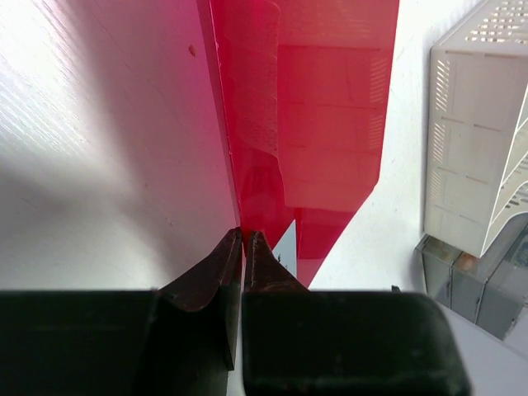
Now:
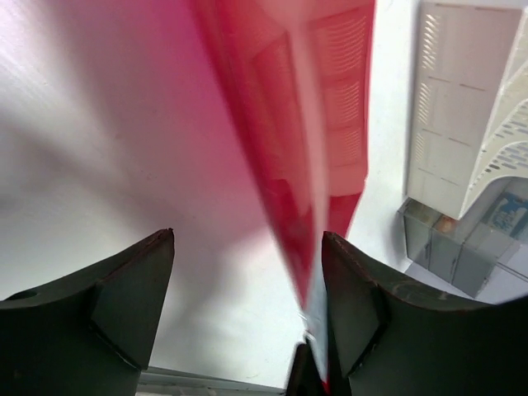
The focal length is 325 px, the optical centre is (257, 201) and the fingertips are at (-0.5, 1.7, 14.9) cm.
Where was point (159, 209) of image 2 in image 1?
[183, 253]
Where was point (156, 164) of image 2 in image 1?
[180, 210]
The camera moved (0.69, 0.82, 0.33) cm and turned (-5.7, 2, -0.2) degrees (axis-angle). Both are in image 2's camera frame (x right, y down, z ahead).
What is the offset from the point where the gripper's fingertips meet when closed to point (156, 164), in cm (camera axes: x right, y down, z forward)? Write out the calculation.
Same point in image 1: (180, 210)
Lens distortion: small
Without the rotation = (180, 210) rotated by (5.7, -2, 0.2) degrees = (168, 177)
Parallax in y = 177 − 164 = 13 px
Pixels from centre = 177 − 201 = -24 px
Depth = (focal length × move down − pixels from centre × move ahead) ÷ parallax = (325 × 0.82 − (-24) × 0.33) ÷ 13 = (266.5 − (-7.92)) ÷ 13 = 274.42 ÷ 13 = 21.1 cm
Right of the camera = (x − centre x) × depth ÷ focal length = (156 − 257) × 21.1 ÷ 325 = -6.6 cm
Down from the camera = (y − centre y) × depth ÷ focal length = (164 − 201) × 21.1 ÷ 325 = -2.4 cm
From the fingertips = (right, down, depth) − fingertips = (-6.6, -2.4, 21.1) − (-0.5, 1.7, 14.9) = (-6.1, -4.1, 6.2) cm
Between the fingers? no
